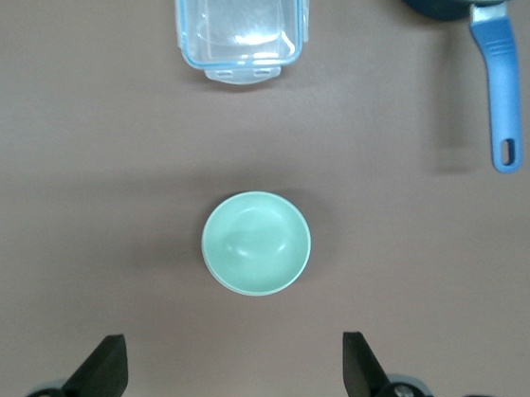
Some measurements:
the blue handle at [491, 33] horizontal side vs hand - right
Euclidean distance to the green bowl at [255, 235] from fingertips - 0.333 meters
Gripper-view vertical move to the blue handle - up
